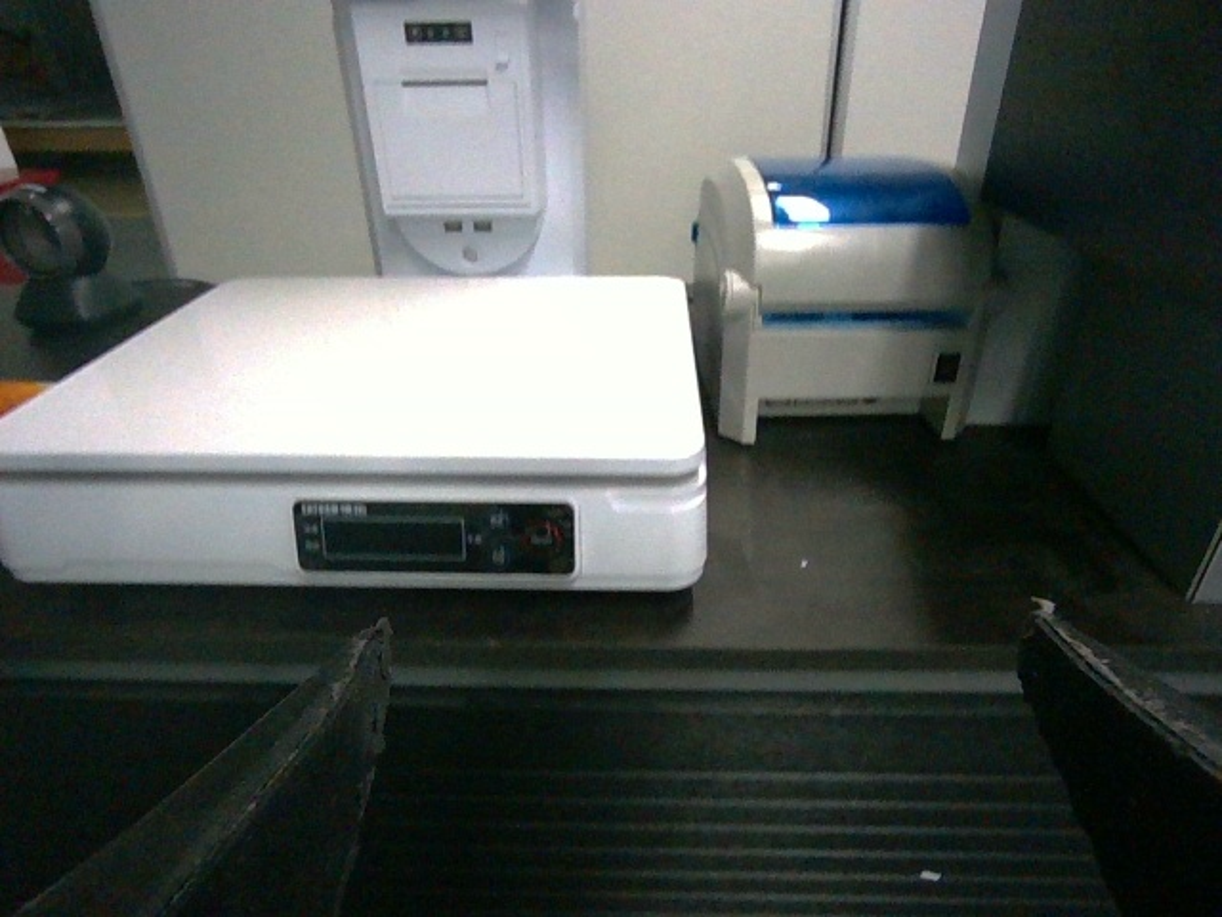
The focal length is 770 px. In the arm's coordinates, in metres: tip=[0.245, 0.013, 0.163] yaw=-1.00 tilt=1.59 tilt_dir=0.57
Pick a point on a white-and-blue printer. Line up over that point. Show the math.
White-and-blue printer: pixel (842, 268)
Spot straight below the gripper: below the picture
Error right in the picture ≈ 0.122 m
Error up in the picture ≈ 0.405 m
Picture right, in the arm's axes = (cos(yaw), sin(yaw)) = (cos(-1.00), sin(-1.00)) = (0.540, -0.841)
Picture up, in the arm's axes = (-sin(yaw), cos(yaw)) = (0.841, 0.540)
Move = error right · picture right + error up · picture up = 0.122 · (0.540, -0.841) + 0.405 · (0.841, 0.540) = (0.406, 0.116) m
New position = tip + move = (0.245, 0.013) + (0.406, 0.116) = (0.651, 0.129) m
Distance to move = √(0.406² + 0.116²) = 0.422 m
Lined up before moving (within 0.02 m)? 0.422 ≥ 0.02, so no
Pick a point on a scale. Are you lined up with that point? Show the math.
Scale: pixel (371, 488)
Spot straight below the gripper: below the picture
Error right in the picture ≈ -0.127 m
Error up in the picture ≈ 0.228 m
Picture right, in the arm's axes = (cos(yaw), sin(yaw)) = (cos(-1.00), sin(-1.00)) = (0.540, -0.841)
Picture up, in the arm's axes = (-sin(yaw), cos(yaw)) = (0.841, 0.540)
Move = error right · picture right + error up · picture up = -0.127 · (0.540, -0.841) + 0.228 · (0.841, 0.540) = (0.123, 0.230) m
New position = tip + move = (0.245, 0.013) + (0.123, 0.230) = (0.368, 0.243) m
Distance to move = √(0.123² + 0.230²) = 0.261 m
Lined up (within 0.02 m)? 0.261 ≥ 0.02, so no
